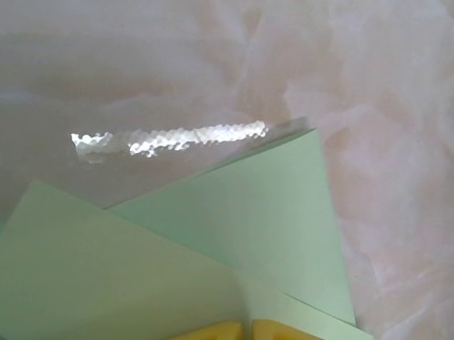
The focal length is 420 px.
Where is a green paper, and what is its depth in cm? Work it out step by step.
Position in the image: (256, 213)
Endpoints: (232, 266), (293, 135)
Span in pixels = √((293 - 232)² + (266 - 135)²) = 145 px
Real span ≈ 3.2 cm
Distance from the camera = focal length × real span / span in pixels = 420 × 3.2 / 145 = 9.3 cm
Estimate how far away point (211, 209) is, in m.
0.087
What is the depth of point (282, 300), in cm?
10.1
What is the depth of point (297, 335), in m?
0.081
